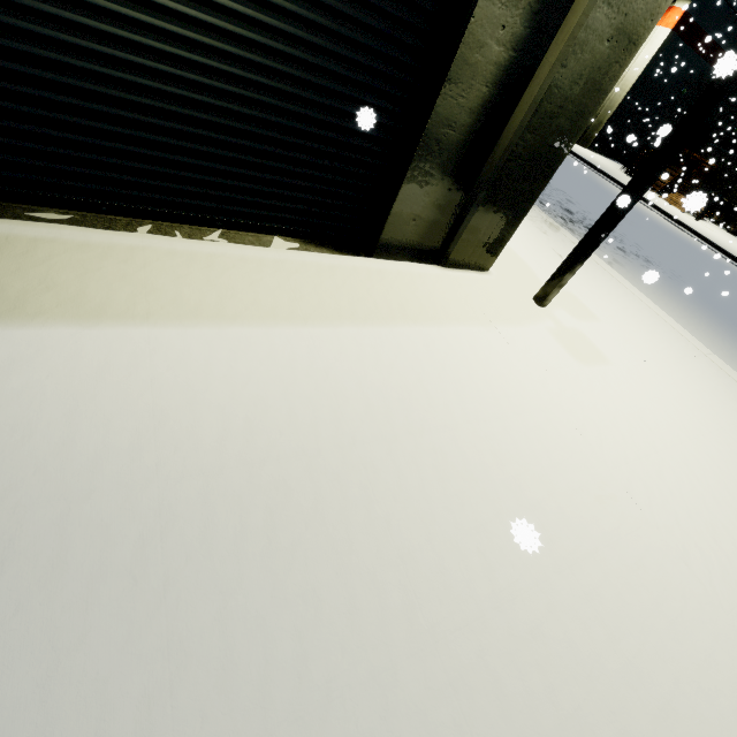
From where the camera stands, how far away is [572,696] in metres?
2.08

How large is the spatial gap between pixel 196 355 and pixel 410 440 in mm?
1746

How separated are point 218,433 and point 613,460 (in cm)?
368

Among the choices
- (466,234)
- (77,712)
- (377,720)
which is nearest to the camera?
(77,712)

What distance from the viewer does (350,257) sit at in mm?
4496

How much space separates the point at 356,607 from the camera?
2.01 metres

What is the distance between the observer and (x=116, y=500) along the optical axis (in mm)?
1933

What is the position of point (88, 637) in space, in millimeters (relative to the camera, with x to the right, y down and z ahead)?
(-1189, 1140, 1562)

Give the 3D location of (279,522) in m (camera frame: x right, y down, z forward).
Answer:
(-0.52, 0.90, 2.15)

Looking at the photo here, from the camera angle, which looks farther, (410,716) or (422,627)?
(422,627)

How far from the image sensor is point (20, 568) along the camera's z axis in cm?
164

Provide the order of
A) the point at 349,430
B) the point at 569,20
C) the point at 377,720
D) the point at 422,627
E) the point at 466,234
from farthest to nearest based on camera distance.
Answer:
the point at 466,234
the point at 569,20
the point at 349,430
the point at 422,627
the point at 377,720

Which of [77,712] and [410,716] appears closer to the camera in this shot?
[77,712]

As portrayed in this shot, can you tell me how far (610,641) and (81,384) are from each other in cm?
374

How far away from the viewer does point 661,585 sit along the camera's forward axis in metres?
2.84

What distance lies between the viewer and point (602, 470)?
11.5 feet

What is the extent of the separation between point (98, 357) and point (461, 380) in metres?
2.98

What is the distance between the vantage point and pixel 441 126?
12.7ft

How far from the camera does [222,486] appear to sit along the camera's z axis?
7.13ft

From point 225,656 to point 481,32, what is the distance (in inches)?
196

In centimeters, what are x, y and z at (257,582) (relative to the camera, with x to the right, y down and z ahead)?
(-58, 111, 192)

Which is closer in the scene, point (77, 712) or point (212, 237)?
point (77, 712)

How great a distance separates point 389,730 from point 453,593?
0.73 meters
